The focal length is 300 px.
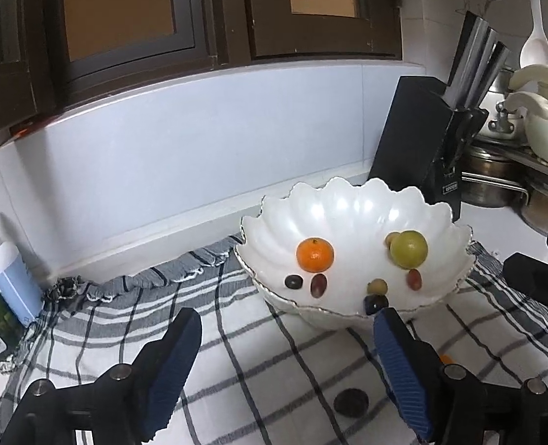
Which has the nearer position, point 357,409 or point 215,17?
point 357,409

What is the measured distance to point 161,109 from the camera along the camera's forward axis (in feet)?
1.20

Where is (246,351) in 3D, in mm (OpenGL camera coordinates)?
(-29, -132, -291)

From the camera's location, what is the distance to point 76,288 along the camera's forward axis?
1.179 feet

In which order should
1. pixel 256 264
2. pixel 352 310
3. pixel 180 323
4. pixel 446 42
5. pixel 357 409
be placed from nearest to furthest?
pixel 180 323 < pixel 357 409 < pixel 352 310 < pixel 256 264 < pixel 446 42

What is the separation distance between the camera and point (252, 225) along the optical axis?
0.39 m

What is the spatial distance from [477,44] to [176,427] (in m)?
0.52

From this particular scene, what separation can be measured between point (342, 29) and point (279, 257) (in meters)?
0.45

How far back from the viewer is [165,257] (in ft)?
1.42

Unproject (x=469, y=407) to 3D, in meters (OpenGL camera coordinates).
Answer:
(0.048, -0.046, -0.053)

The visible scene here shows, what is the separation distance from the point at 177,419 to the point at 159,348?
20.5 centimetres

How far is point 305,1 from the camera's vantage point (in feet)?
1.46

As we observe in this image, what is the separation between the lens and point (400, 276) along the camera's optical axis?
13.69 inches

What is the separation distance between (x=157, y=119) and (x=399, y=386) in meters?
0.40

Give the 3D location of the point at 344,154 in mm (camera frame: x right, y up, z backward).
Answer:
(128, 124, -535)

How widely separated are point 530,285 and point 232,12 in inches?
19.99

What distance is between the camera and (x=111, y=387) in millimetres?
65

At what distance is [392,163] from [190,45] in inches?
16.09

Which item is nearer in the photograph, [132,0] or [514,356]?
[514,356]

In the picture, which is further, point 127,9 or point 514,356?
point 127,9

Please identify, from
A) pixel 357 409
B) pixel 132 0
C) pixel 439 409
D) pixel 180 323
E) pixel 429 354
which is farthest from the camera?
pixel 132 0

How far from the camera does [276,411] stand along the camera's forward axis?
22.9cm

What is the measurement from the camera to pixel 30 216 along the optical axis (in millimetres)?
328
